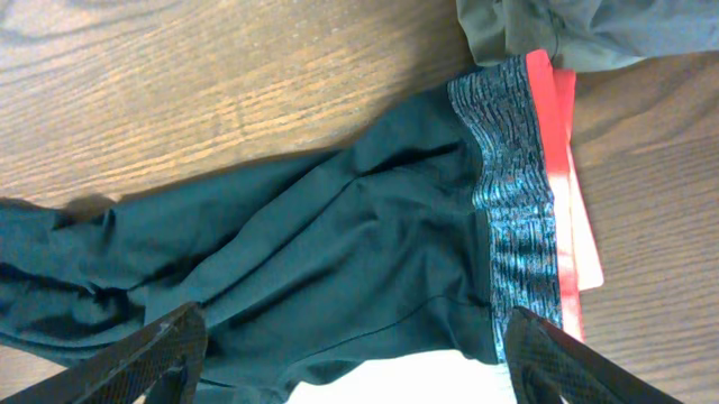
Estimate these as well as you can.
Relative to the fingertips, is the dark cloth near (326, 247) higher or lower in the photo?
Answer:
The dark cloth near (326, 247) is higher in the photo.
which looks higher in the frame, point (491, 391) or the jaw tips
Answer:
The jaw tips are higher in the frame.
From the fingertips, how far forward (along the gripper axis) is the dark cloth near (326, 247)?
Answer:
Close to 0.145 metres.
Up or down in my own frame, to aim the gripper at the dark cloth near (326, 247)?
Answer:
It's down.
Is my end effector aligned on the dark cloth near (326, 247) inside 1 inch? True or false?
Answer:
False
